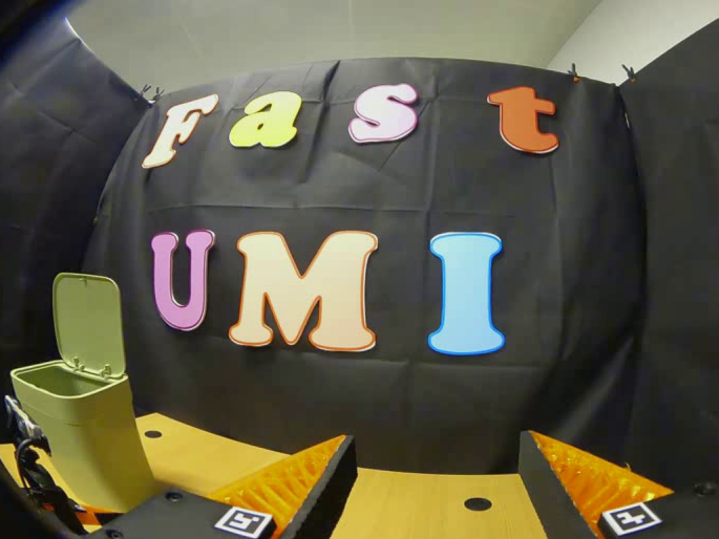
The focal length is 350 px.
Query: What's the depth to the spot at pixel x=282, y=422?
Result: About 0.770 m
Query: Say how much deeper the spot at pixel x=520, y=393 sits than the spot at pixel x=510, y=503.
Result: About 0.157 m
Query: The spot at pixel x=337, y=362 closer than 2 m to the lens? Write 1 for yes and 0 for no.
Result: 1
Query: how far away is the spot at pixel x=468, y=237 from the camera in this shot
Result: About 0.739 m
